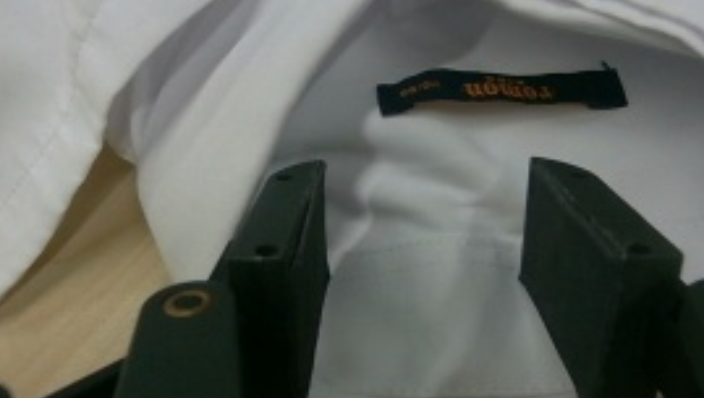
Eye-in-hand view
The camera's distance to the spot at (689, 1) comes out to 116 millimetres.
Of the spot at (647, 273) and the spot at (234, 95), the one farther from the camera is the spot at (234, 95).
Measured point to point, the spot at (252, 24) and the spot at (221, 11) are 9 millimetres apart.
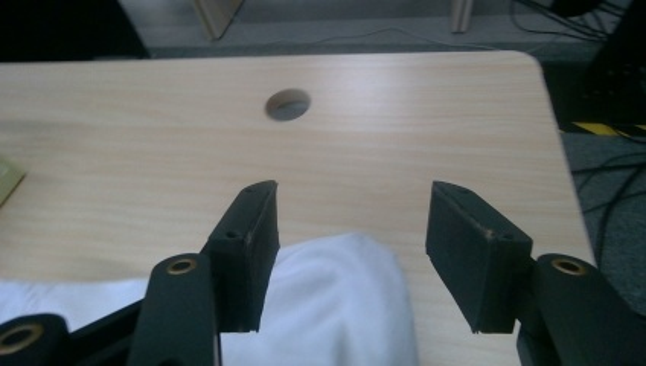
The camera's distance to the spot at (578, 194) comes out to 966 millimetres.
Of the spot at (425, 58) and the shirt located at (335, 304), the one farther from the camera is the spot at (425, 58).
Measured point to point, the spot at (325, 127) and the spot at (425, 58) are 142 millimetres apart.
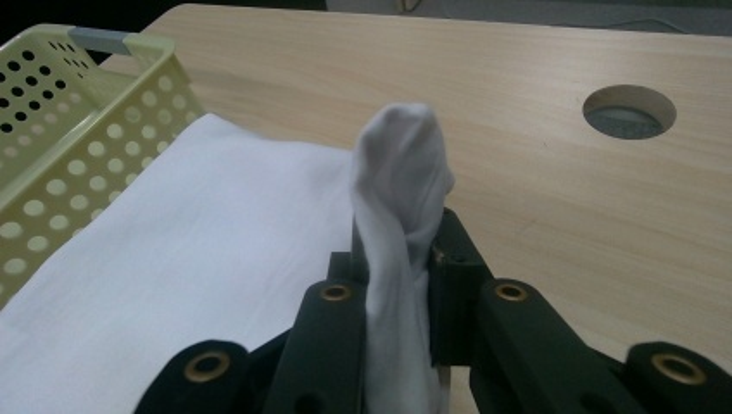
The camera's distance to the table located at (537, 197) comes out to 214 millimetres.
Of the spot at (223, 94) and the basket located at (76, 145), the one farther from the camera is the spot at (223, 94).
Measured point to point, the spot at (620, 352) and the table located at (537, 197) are 87 millimetres apart.
